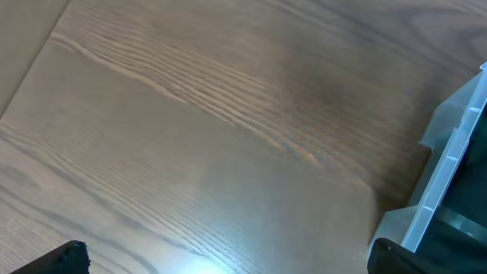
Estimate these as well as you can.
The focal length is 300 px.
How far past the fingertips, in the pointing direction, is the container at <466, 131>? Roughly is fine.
0.18 m.
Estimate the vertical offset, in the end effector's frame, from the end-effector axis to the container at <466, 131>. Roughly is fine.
Down 0.03 m.
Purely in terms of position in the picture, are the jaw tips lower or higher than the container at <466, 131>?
Lower.
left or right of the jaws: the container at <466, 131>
Right.
